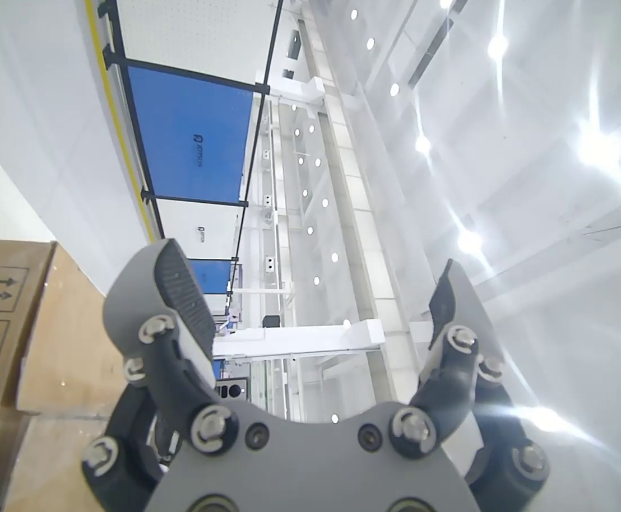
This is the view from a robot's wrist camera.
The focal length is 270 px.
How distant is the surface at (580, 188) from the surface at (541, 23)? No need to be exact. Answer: approximately 87 in
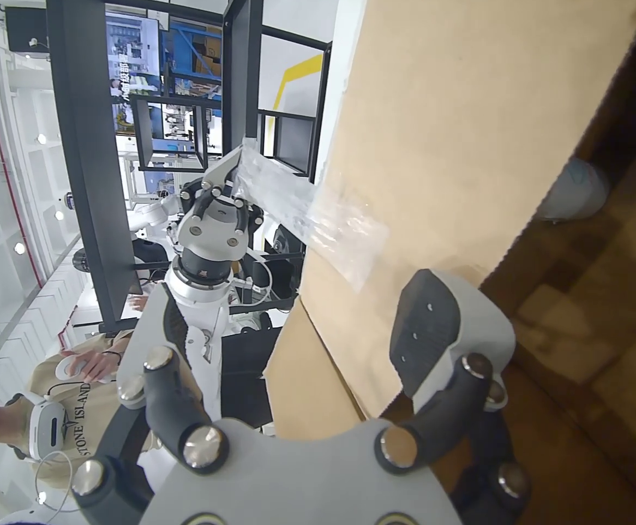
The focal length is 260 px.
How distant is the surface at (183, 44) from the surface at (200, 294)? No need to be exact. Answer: approximately 129 in
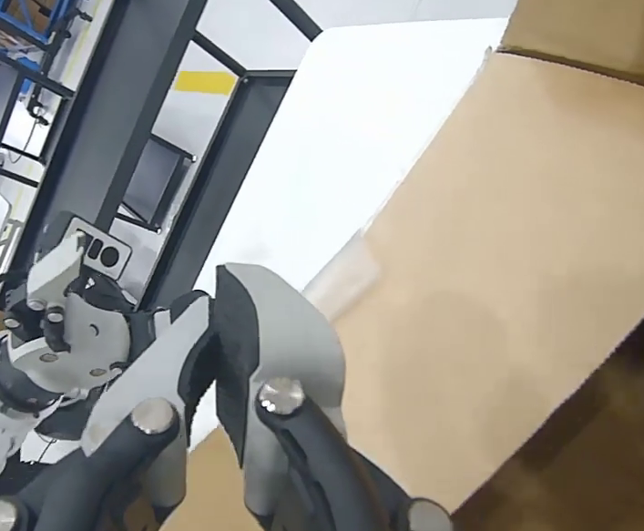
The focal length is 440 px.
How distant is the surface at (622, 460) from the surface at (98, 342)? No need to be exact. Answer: approximately 13 in
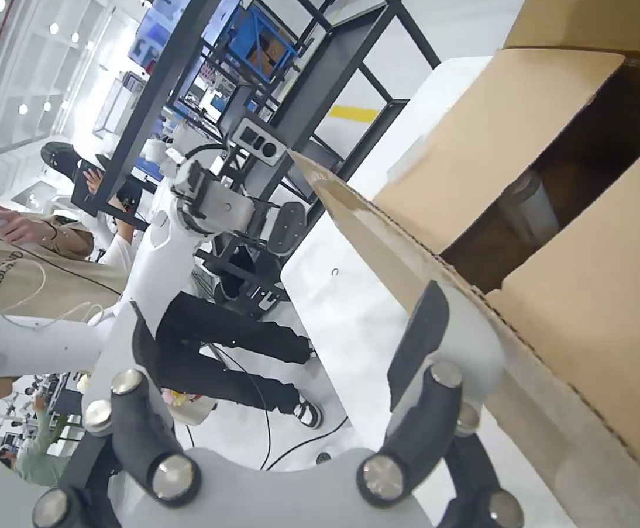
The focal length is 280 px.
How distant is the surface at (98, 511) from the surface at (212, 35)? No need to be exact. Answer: approximately 139 in
